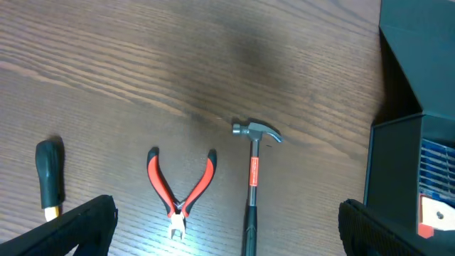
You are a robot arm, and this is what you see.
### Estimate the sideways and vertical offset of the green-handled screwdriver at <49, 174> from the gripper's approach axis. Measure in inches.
Left: 8.0 in and down: 3.5 in.

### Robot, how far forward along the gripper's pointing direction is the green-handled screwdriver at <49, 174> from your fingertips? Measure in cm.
13.9 cm.

